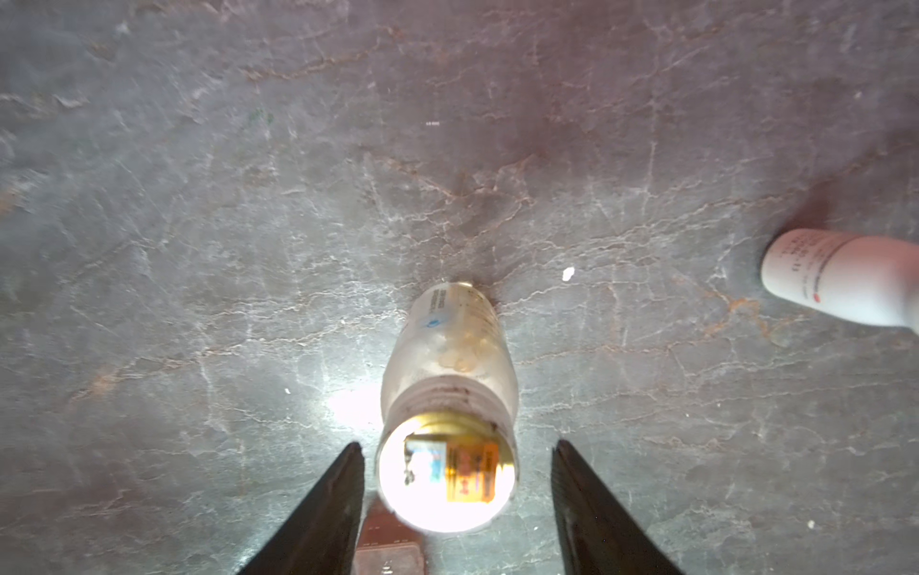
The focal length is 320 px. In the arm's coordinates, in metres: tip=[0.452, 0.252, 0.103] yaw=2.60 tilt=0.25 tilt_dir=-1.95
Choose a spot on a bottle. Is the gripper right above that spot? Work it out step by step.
Bottle: at (448, 398)
Where the gripper would land: (450, 464)
Offset right in the picture ≈ -0.001 m
Offset up in the picture ≈ 0.023 m
Picture right, in the arm's axes = (cos(yaw), sin(yaw)) = (cos(2.60), sin(2.60)) = (-0.857, 0.516)
Picture up, in the arm's axes = (-sin(yaw), cos(yaw)) = (-0.516, -0.857)
Move = offset right * picture right + offset up * picture up = -0.001 * (-0.857, 0.516) + 0.023 * (-0.516, -0.857) = (-0.011, -0.020) m
Target = tip + move = (0.452, 0.252) + (-0.011, -0.020) = (0.441, 0.232) m
Length of the move = sqrt((-0.011)^2 + (-0.020)^2) = 0.023 m
Lined up (within 0.02 m)? 0.023 >= 0.02, so no
